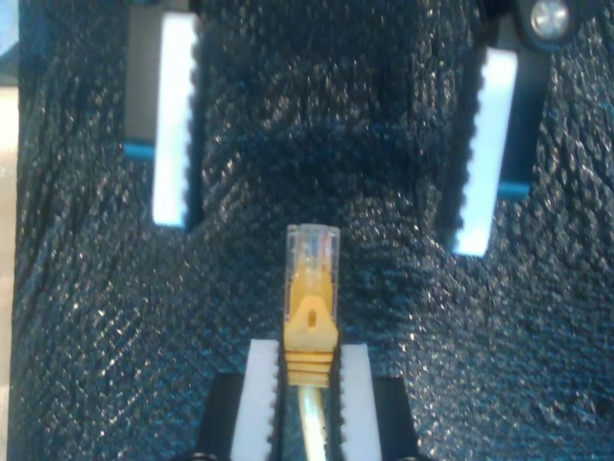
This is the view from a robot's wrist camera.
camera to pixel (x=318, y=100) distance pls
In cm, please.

37.9 centimeters

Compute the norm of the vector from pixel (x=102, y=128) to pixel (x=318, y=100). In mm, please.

143 millimeters

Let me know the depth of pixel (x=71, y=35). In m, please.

0.392 meters

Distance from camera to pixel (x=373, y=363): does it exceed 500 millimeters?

No

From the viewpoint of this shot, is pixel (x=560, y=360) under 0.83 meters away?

Yes

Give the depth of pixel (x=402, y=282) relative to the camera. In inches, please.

14.5 inches

